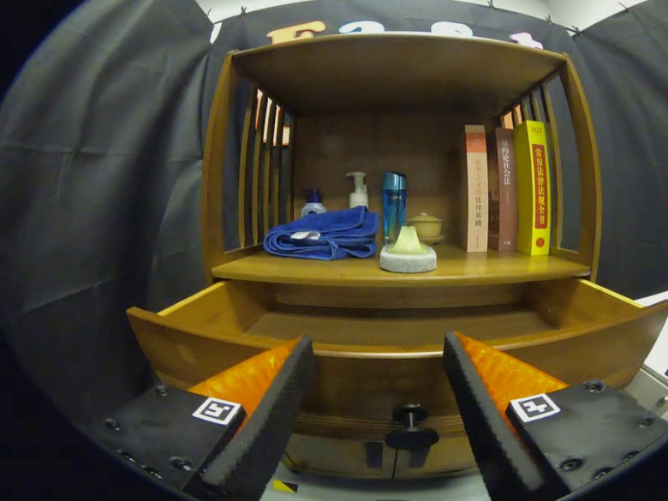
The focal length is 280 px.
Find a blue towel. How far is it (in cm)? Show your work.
Pixel: (343, 229)
Edge pixels: (265, 238), (377, 230)
Size in pixels = √((377 - 265)² + (238 - 230)²) = 112 px
Actual size ≈ 20.1 cm
Depth = focal length × actual size / size in pixels = 280 × 20.1 / 112 = 50.2 cm
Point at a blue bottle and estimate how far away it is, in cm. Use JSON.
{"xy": [392, 177], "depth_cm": 63.9}
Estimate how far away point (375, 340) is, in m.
0.40
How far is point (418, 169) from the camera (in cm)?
70.6
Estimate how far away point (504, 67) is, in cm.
39.0
